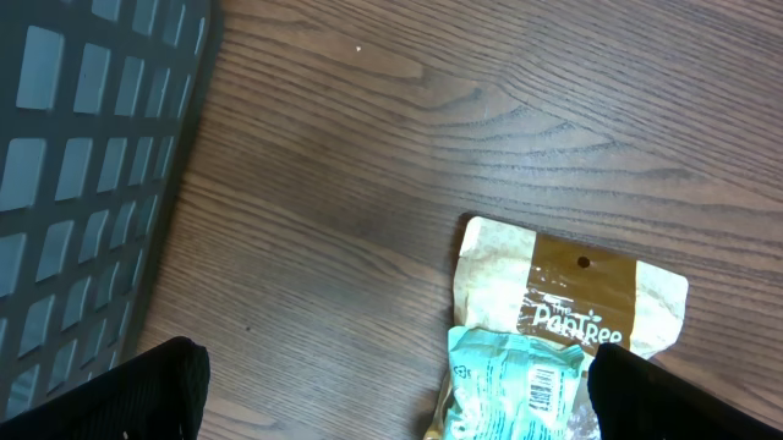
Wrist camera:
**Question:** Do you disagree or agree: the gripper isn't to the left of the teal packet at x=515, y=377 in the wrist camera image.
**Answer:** disagree

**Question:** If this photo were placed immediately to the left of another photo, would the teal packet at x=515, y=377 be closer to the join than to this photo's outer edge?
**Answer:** yes

